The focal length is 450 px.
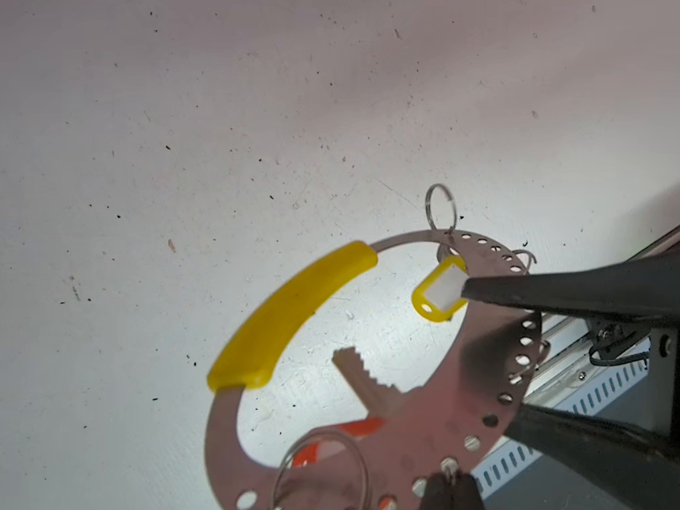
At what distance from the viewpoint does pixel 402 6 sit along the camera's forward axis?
0.39 m

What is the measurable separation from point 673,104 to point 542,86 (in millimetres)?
178

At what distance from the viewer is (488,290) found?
0.401 feet

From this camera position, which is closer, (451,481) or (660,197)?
(451,481)

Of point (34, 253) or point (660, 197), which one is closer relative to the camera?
point (34, 253)

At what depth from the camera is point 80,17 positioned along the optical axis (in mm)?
363

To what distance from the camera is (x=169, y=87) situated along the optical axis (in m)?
0.37

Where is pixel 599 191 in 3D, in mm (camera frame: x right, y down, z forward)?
(281, -65, 433)

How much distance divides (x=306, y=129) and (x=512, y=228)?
214mm

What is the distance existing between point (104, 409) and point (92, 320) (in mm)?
65

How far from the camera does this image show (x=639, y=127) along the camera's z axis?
0.43 meters

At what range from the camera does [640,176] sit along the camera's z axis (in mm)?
438

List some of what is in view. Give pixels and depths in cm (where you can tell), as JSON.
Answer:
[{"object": "keyring", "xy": [429, 438]}, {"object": "speckled table", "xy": [153, 64], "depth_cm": 37.2}]

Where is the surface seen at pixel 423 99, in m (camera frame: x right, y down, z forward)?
(0.078, -0.133, 0.399)

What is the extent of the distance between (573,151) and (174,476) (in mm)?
457

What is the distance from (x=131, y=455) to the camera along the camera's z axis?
39.8 centimetres

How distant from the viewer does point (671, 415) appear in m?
0.12
